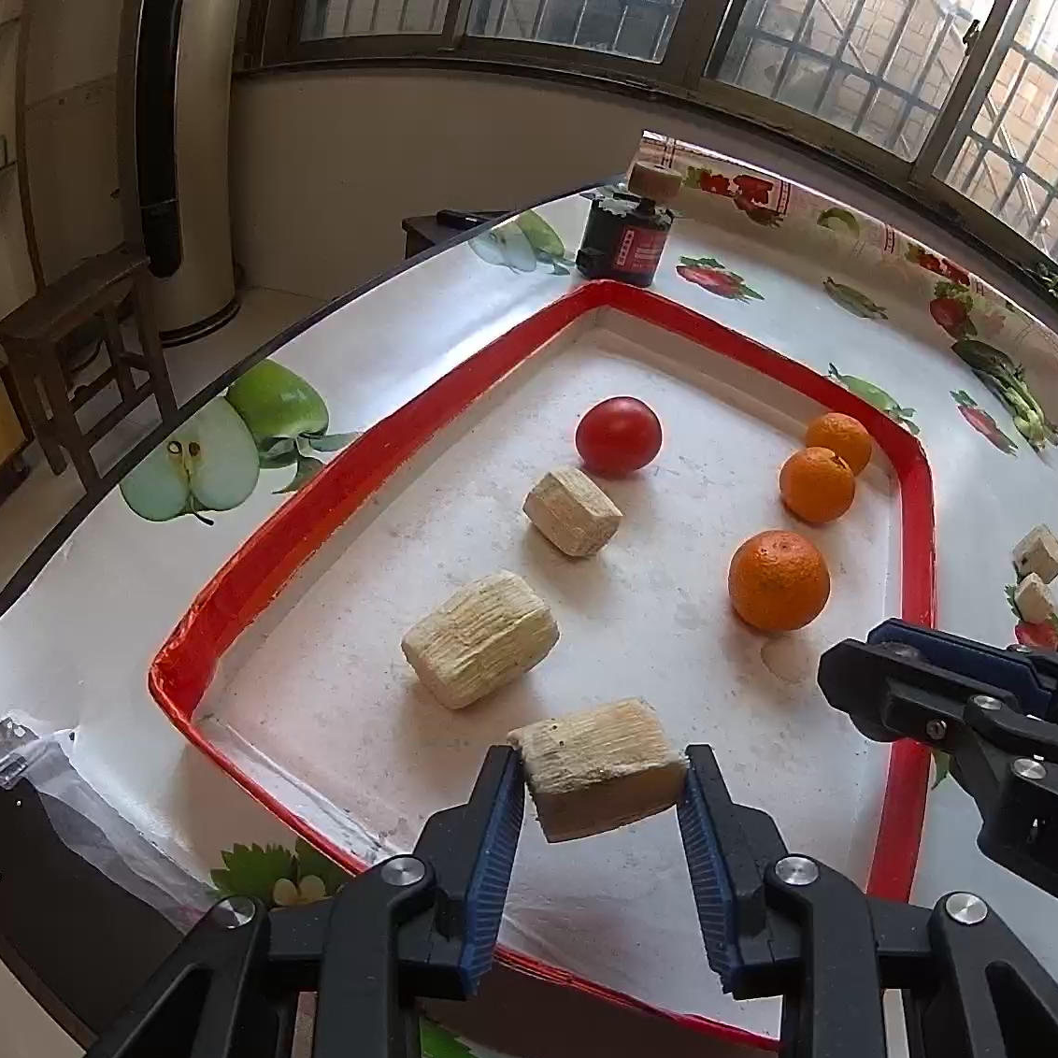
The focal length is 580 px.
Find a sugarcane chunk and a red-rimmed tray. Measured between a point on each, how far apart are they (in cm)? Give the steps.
Sugarcane chunk: pixel (599, 781), depth ≈ 10.3 cm
Red-rimmed tray: pixel (912, 524), depth ≈ 24.7 cm
Gap across the image ≈ 16.9 cm
Depth gap = 24.7 − 10.3 = 14.4 cm
Straight-line distance = √(gap across the image² + depth gap²) = √(16.9² + 14.4²) = 22.2 cm
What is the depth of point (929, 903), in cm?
15.8
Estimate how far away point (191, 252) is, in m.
1.153
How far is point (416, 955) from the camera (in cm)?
6.5
